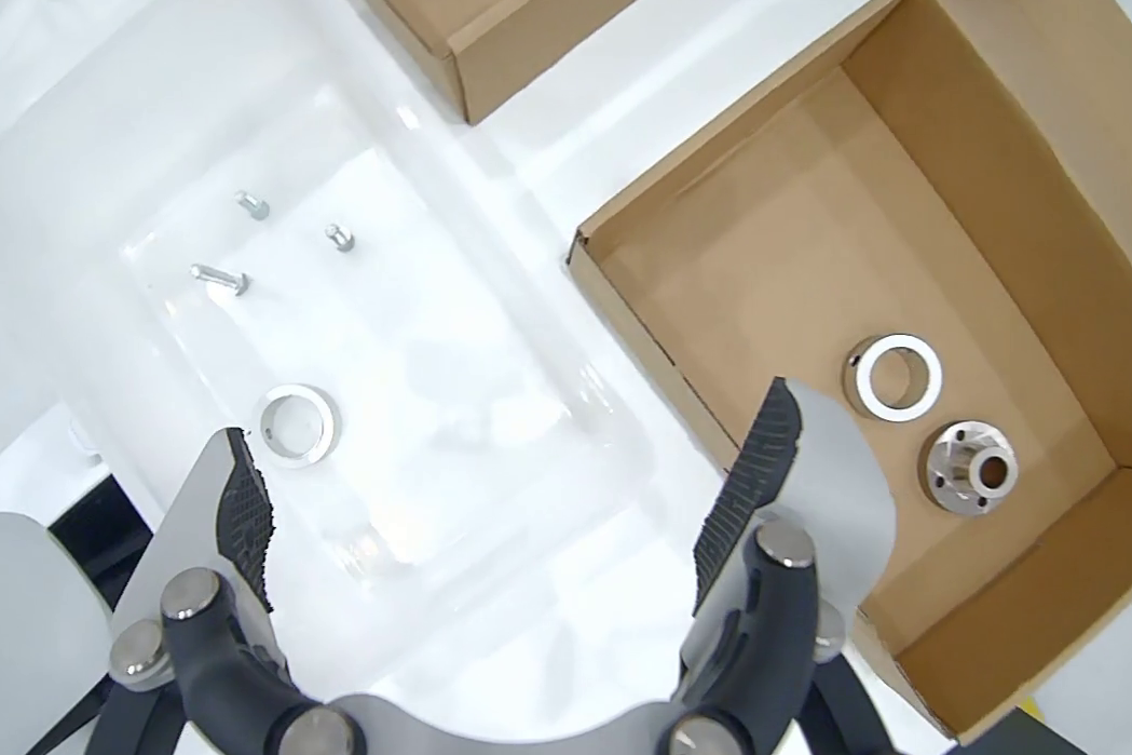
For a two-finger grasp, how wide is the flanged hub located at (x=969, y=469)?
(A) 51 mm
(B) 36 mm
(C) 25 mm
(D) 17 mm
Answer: A
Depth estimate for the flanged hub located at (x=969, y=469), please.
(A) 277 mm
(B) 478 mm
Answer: A
